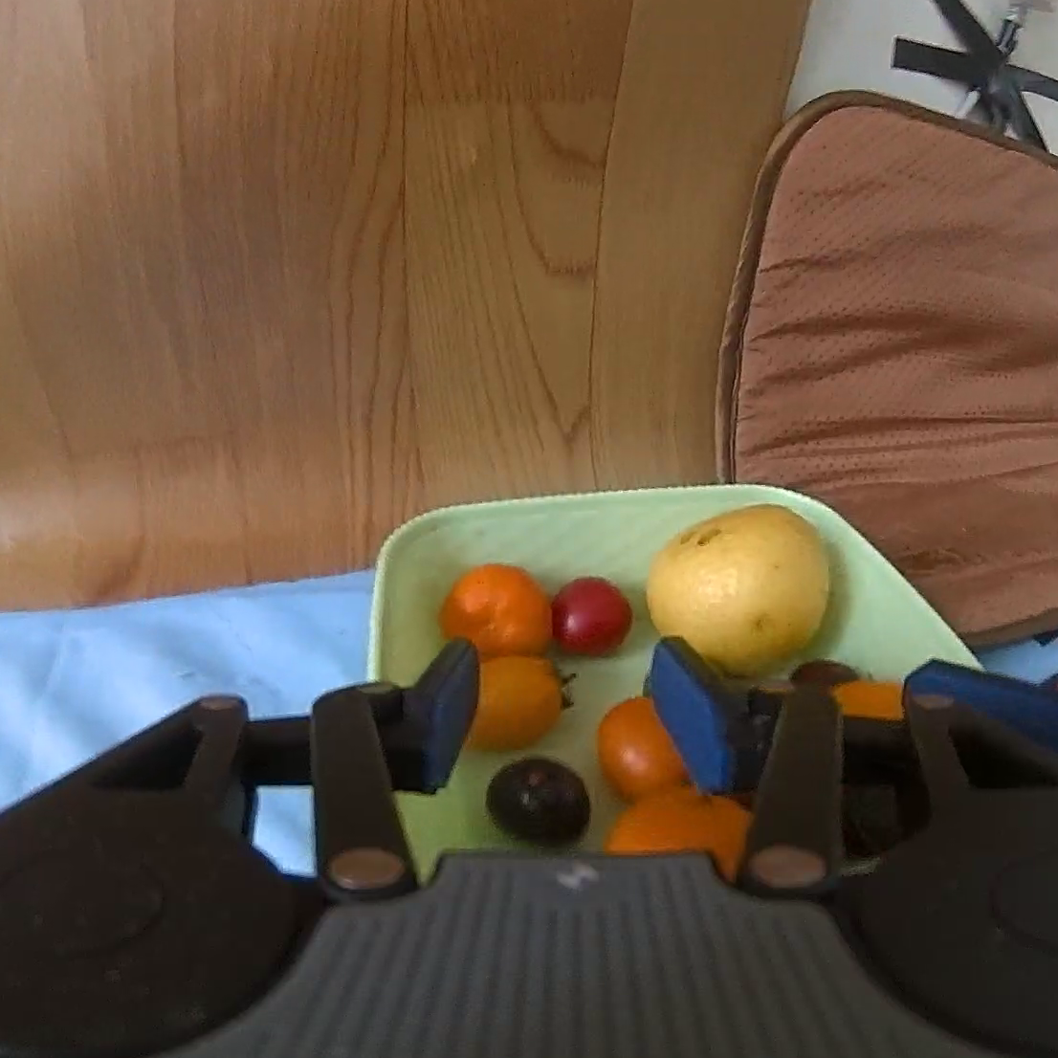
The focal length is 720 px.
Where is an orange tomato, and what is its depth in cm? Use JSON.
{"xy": [497, 606], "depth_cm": 23.8}
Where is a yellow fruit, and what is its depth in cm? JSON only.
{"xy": [741, 584], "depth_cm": 22.2}
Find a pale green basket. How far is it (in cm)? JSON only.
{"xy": [880, 628], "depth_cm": 22.9}
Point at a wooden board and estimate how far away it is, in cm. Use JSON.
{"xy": [248, 200], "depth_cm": 24.7}
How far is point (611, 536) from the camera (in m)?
0.271
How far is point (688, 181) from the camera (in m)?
0.306
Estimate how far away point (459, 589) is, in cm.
24.2
